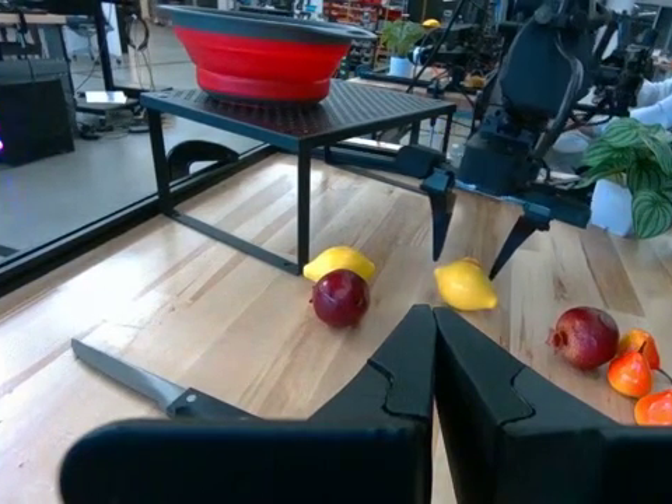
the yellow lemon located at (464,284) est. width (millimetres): 45
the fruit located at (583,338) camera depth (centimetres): 35.5
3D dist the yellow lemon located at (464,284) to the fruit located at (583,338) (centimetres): 10.9
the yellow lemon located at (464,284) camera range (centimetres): 41.3
